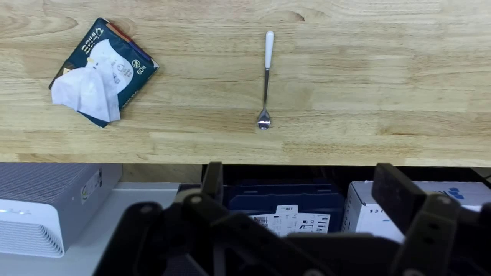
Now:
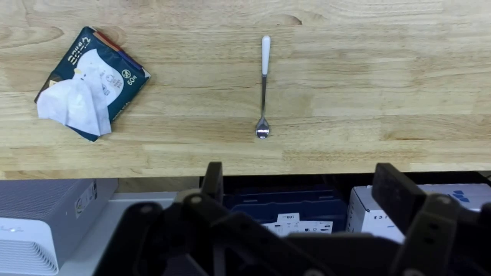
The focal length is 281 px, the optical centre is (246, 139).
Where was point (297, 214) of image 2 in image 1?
[295, 206]
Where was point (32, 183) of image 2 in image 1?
[40, 169]
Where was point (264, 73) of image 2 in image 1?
[267, 66]
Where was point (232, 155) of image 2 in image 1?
[234, 144]
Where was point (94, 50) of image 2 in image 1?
[106, 41]
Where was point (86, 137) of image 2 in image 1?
[97, 123]
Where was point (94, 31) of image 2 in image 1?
[107, 22]
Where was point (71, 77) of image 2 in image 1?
[84, 66]
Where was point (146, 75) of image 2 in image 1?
[155, 65]
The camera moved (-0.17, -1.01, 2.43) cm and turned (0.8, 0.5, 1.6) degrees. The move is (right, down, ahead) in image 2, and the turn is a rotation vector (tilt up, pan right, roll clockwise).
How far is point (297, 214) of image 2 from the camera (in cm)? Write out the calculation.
Same point in image 1: (295, 206)
Lens distortion: small
Without the rotation = (295, 206) rotated by (-0.8, -0.5, -1.6) degrees = (295, 209)
Parallax in y = 209 - 214 = -5 px, too small to triangulate
Estimated depth: about 87.9 cm
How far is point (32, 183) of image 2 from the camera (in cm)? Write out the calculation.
Same point in image 1: (40, 169)
Lens distortion: small
Without the rotation = (40, 169) rotated by (-0.8, -0.5, -1.6) degrees = (37, 179)
Parallax in x = 37 - 32 = 5 px, too small to triangulate
Estimated depth: about 96.8 cm
